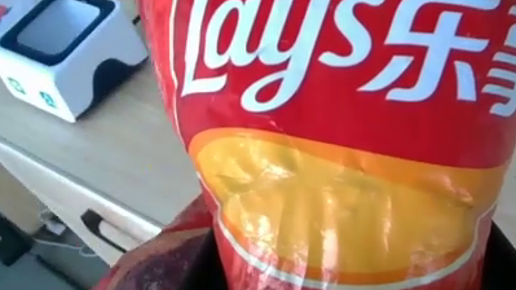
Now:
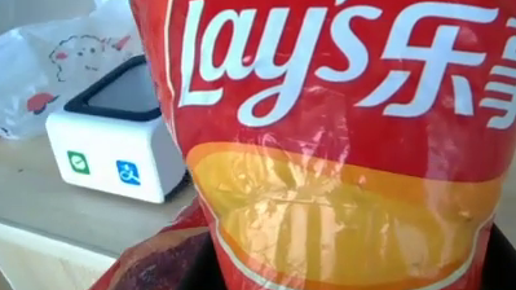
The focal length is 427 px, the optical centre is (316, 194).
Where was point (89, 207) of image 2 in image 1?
[27, 121]
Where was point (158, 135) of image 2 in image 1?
[60, 77]
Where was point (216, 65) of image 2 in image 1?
moved
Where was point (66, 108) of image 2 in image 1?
[1, 42]
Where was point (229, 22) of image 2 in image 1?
moved
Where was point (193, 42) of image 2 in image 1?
moved
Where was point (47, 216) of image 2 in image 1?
out of view
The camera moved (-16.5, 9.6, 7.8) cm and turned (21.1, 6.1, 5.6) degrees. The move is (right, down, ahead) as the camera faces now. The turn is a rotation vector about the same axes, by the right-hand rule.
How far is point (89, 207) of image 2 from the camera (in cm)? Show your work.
Same point in image 1: (27, 121)
Lens distortion: small
Corrected for the turn = (27, 121) rotated by (-21.1, -6.1, -5.6) degrees = (-50, 315)
Disparity in x = -50 - 89 = -139 px
Pixels from centre = -50 - 316 = -366 px
Depth = (focal length * move right - pixels from centre * move ahead) / disparity = (427 * (-16.5) - (-366) * 7.8) / (-139) = (-7045.5 - (-2854.8)) / (-139) = -4190.7 / (-139) = 30.1 cm
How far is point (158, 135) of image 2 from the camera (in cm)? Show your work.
Same point in image 1: (60, 77)
Lens distortion: small
Corrected for the turn = (60, 77) rotated by (-21.1, -6.1, -5.6) degrees = (-3, 264)
Disparity in x = -3 - 158 = -161 px
Pixels from centre = -3 - 316 = -319 px
Depth = (focal length * move right - pixels from centre * move ahead) / disparity = (427 * (-16.5) - (-319) * 7.8) / (-161) = (-7045.5 - (-2488.2)) / (-161) = -4557.3 / (-161) = 28.3 cm
